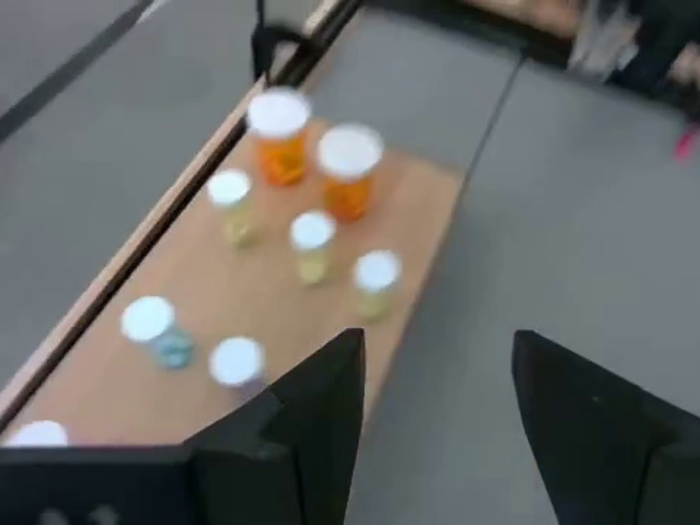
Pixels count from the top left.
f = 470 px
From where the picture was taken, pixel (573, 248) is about 428mm away.
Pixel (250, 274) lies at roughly 351mm from the camera.
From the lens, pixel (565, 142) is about 491mm away.
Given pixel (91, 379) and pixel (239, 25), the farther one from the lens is pixel (239, 25).
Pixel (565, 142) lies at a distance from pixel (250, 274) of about 363mm.
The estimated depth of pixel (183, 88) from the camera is 1598mm.
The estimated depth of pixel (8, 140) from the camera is 1470mm.
